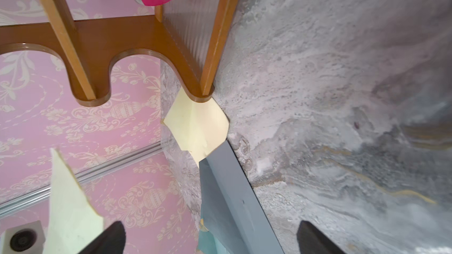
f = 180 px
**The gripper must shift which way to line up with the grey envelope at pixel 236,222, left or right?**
right

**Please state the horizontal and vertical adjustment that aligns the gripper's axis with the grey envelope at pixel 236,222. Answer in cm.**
5.3 cm to the right / 22.6 cm down

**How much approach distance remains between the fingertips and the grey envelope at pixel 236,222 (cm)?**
18.1 cm

